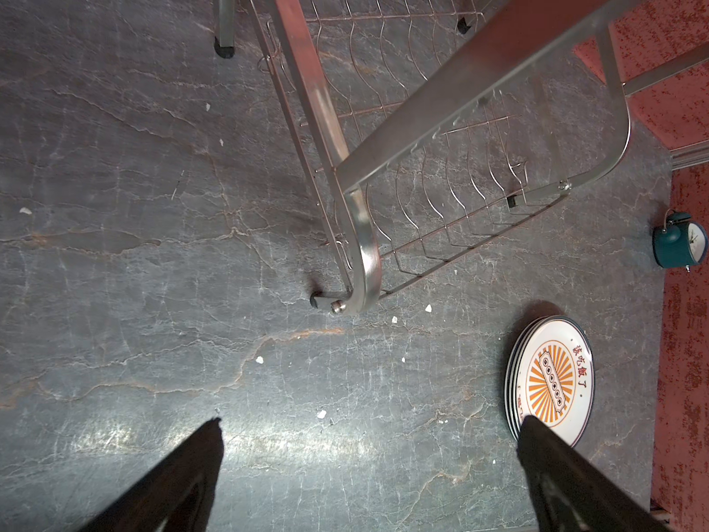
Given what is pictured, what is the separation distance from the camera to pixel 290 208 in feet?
0.95

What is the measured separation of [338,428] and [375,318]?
0.11m

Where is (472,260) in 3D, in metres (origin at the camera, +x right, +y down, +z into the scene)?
(0.154, -0.007, 0.382)

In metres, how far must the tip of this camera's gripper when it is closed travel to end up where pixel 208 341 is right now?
0.21

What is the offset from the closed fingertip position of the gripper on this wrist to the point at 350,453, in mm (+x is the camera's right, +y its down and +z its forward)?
(-8, 126, 209)

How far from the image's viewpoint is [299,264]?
0.29 m

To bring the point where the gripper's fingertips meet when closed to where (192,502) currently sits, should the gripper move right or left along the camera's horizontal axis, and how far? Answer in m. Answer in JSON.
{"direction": "left", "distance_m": 0.048}

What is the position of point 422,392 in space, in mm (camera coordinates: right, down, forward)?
(79, 135, 342)

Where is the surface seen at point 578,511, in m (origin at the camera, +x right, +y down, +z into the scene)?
(0.052, 0.053, 0.066)

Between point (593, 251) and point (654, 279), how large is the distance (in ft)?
0.76

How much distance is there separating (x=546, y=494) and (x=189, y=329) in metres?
0.26

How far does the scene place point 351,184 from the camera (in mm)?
141

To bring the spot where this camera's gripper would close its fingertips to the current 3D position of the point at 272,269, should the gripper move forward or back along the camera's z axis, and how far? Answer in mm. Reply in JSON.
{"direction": "forward", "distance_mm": 187}

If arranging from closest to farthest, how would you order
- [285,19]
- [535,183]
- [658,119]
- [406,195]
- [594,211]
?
[285,19], [406,195], [535,183], [594,211], [658,119]

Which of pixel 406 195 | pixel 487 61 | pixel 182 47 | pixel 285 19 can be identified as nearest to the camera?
pixel 487 61

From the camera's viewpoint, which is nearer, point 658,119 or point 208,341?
point 208,341

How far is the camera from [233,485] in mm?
261

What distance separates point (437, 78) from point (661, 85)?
767 millimetres

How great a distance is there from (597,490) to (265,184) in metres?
0.28

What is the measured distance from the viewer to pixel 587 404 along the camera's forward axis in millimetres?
427

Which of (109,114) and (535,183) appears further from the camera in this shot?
(535,183)

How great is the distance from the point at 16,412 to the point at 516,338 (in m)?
0.49

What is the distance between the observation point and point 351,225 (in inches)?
5.98

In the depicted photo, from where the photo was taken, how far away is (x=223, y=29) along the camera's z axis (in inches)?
10.13

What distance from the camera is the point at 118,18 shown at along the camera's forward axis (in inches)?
9.60

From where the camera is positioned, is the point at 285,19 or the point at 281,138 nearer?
the point at 285,19

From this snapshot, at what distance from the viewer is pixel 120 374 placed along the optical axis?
9.23 inches
